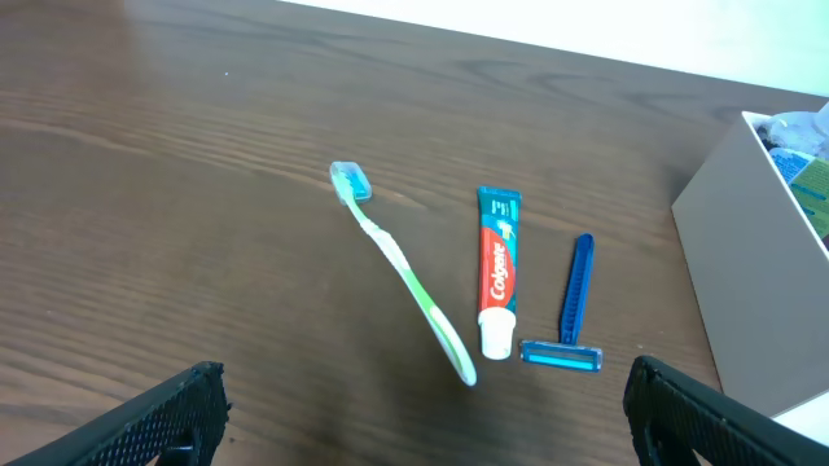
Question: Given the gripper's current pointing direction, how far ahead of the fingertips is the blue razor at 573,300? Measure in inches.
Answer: 6.0in.

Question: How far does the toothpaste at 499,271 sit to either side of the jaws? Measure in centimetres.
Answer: Right: 5.1cm.

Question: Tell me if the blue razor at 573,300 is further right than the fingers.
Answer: Yes.

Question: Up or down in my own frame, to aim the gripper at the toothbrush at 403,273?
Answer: Down.

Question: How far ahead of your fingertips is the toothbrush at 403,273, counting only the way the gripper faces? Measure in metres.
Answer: 0.162m.

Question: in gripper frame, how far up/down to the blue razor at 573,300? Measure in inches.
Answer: Down: 3.3in.

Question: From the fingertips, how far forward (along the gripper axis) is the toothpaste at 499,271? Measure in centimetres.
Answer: 15.5cm.

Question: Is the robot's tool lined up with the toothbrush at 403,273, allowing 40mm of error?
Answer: No.

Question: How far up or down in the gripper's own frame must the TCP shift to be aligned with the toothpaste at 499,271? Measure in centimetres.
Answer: Down: 6.4cm.

